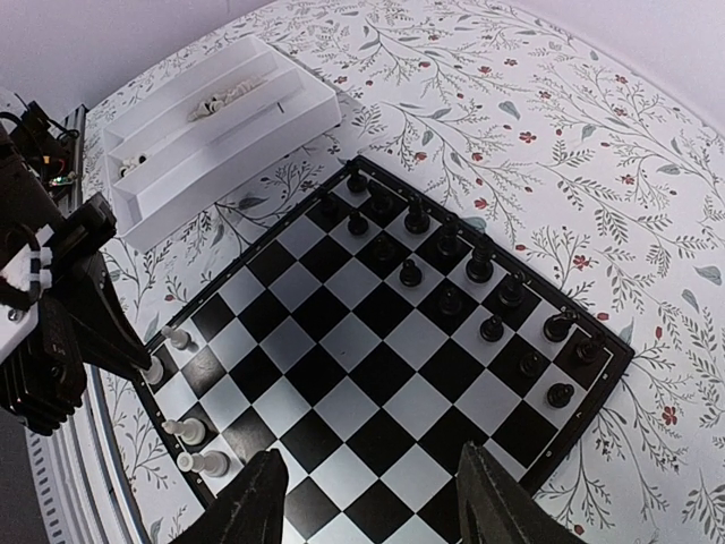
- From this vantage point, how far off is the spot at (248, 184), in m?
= 0.374
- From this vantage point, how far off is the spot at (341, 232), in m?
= 0.303
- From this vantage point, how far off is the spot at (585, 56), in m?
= 0.398
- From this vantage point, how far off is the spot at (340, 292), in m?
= 0.277
